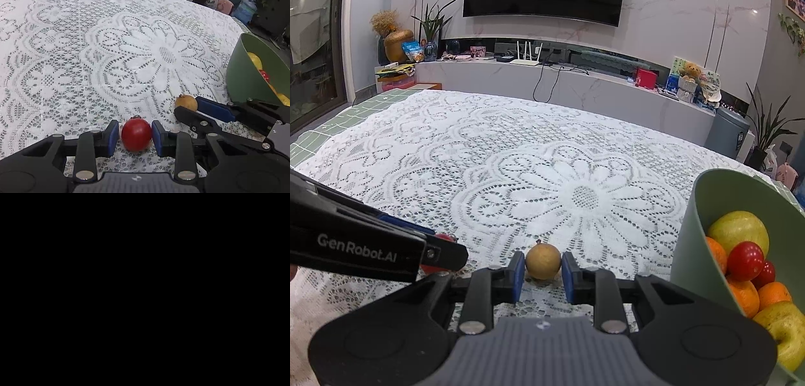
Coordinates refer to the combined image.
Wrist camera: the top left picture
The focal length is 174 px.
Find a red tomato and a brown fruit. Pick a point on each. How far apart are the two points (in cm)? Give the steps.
Red tomato: pixel (136, 134), depth ≈ 13.9 cm
Brown fruit: pixel (186, 103), depth ≈ 19.0 cm
Offset across the image ≈ 5.9 cm
Depth offset = 19.0 − 13.9 = 5.1 cm
Straight-line distance = √(offset across the image² + depth offset²) = √(5.9² + 5.1²) = 7.8 cm
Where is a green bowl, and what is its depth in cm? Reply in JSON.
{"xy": [244, 77], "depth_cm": 20.5}
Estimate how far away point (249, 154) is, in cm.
6.7
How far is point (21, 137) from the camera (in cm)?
12.9
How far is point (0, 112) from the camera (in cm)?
13.4
